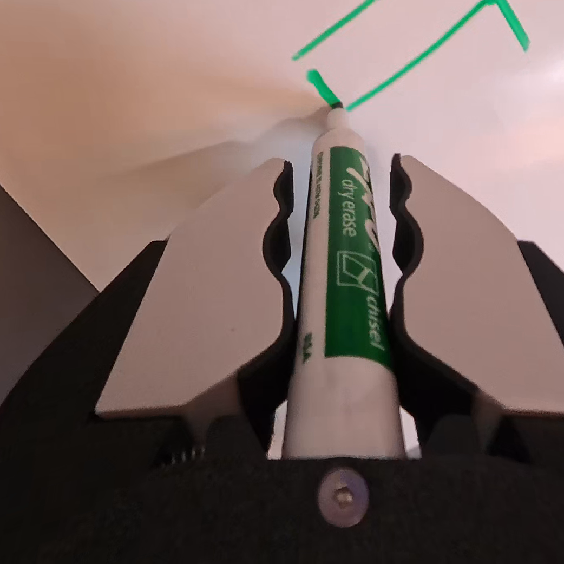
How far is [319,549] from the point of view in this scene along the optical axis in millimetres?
52

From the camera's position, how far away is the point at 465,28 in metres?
0.126

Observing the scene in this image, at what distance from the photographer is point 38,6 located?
0.145 m

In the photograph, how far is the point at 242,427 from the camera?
6.6 centimetres

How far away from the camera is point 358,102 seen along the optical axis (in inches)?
5.63

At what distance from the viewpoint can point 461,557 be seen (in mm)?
50

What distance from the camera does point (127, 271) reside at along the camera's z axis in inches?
3.64

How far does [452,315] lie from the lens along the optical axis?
76mm

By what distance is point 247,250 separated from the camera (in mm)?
94
